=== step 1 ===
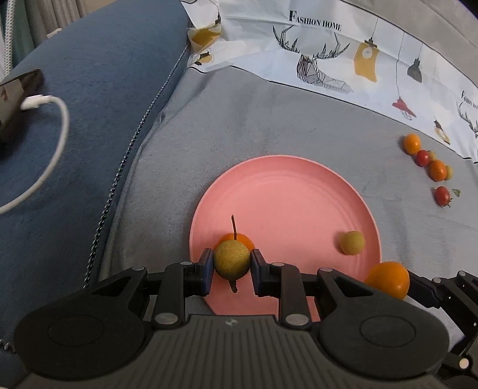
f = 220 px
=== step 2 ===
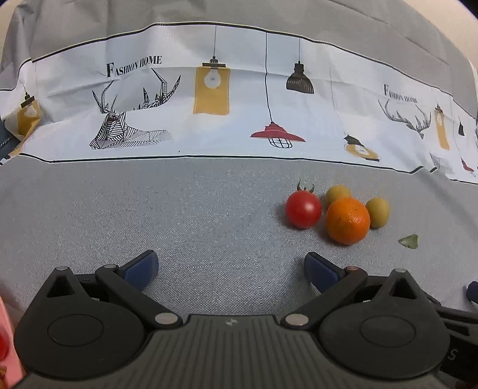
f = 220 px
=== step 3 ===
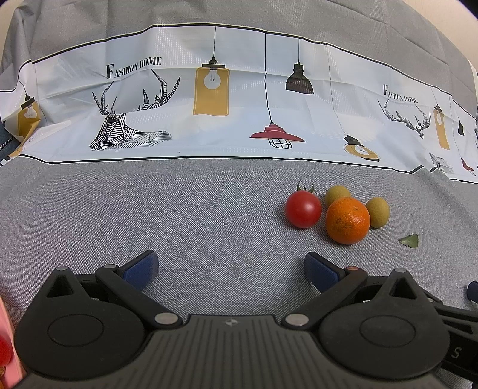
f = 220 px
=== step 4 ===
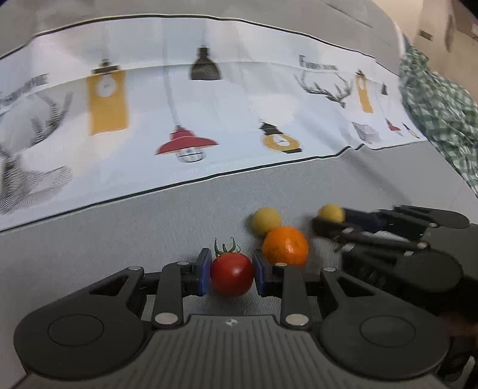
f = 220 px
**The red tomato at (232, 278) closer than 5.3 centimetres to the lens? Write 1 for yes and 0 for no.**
0

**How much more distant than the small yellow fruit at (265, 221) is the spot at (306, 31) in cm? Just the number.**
19.8

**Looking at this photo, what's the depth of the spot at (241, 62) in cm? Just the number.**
35.0

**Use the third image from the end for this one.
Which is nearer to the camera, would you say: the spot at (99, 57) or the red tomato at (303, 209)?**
red tomato at (303, 209)

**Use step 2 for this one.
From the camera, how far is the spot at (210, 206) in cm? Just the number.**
19.1

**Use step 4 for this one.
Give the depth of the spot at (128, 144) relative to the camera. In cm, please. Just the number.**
25.8

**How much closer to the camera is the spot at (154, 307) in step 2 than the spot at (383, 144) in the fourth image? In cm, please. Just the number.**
34.4

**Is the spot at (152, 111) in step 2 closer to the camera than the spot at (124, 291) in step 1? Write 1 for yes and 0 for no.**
0

